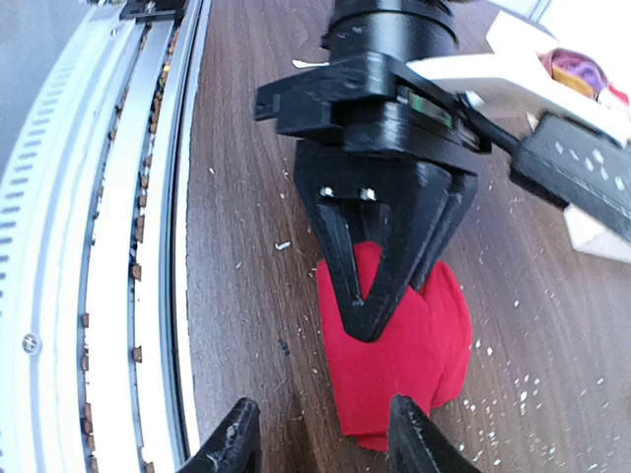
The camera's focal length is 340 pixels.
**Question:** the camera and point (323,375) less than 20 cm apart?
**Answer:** Yes.

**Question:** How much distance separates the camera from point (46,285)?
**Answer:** 13.8 cm.

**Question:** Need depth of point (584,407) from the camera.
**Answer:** 16.6 cm.

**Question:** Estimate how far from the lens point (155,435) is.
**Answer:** 12.3 cm.

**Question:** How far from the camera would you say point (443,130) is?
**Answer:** 10.6 cm.

